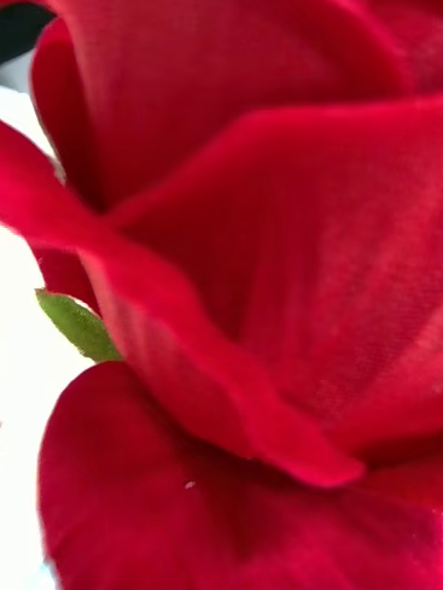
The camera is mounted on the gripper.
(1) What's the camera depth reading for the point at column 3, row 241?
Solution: roughly 42.3cm
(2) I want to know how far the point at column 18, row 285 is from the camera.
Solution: roughly 42.4cm
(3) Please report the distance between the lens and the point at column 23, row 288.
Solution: roughly 42.7cm
